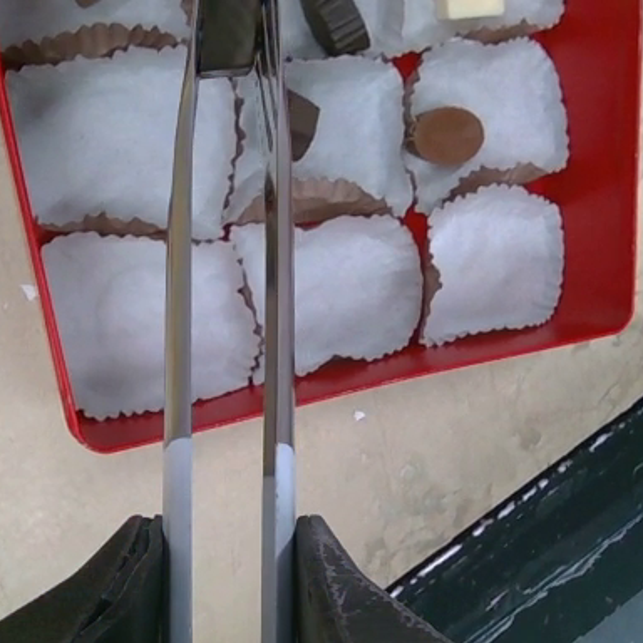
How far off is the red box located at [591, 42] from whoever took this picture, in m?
~0.305 metres.
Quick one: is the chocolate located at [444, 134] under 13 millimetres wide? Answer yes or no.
No.
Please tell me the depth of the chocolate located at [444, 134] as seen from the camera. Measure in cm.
~31.5 centimetres.
